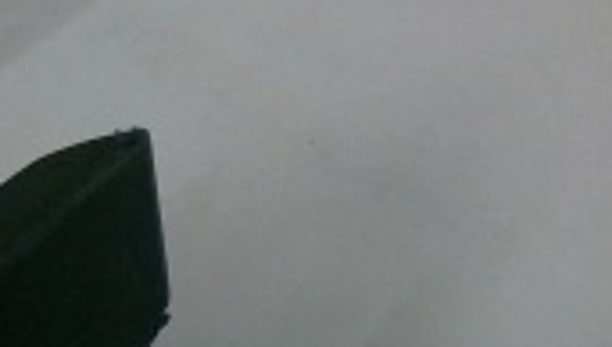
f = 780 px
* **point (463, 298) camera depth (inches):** 5.5
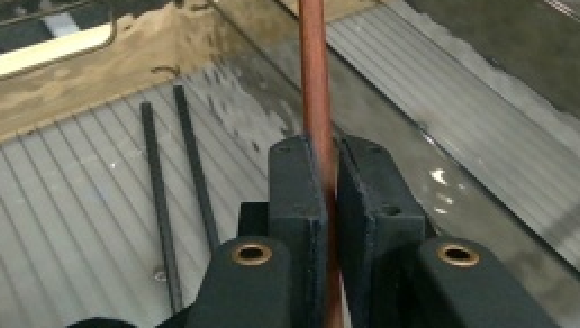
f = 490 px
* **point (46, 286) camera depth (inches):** 8.5
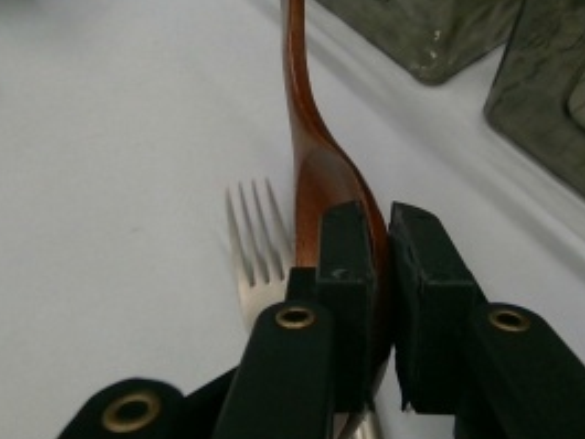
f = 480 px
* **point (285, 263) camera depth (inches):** 7.5
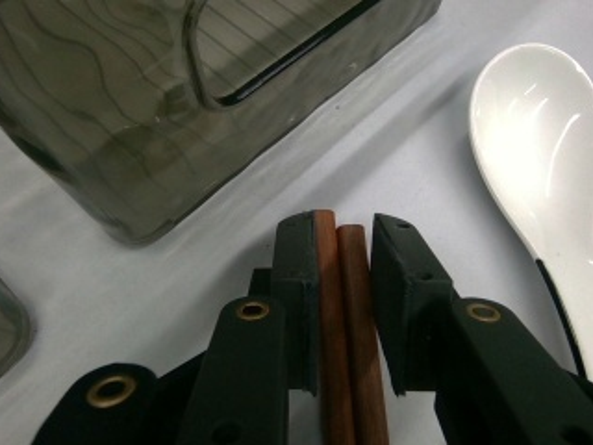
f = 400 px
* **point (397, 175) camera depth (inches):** 5.0
